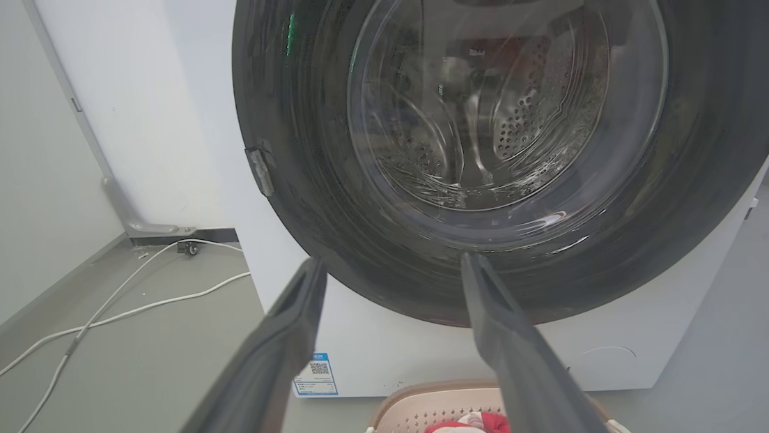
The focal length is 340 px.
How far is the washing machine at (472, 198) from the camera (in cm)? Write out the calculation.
Physical size ~ 59.5 cm
Edges: (228, 198), (752, 198)
Apparent size = 752 - 228 = 524 px
Distance = focal length * physical size / apparent size = 340 * 59.5 / 524 = 38.6 cm
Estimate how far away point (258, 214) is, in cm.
39.2
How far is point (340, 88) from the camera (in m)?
0.326
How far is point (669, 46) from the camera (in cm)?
28.8
